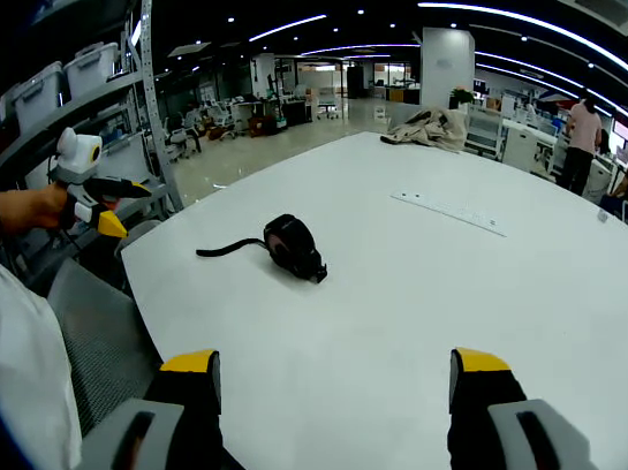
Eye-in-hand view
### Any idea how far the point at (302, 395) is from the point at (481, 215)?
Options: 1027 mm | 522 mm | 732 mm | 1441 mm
522 mm

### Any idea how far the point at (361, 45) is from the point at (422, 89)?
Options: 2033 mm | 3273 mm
2033 mm

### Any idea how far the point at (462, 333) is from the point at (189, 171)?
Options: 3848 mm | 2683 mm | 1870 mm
3848 mm

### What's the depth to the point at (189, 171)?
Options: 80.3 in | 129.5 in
129.5 in

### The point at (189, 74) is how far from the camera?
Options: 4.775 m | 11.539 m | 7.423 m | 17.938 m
4.775 m

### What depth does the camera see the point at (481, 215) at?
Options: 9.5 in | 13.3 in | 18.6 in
18.6 in

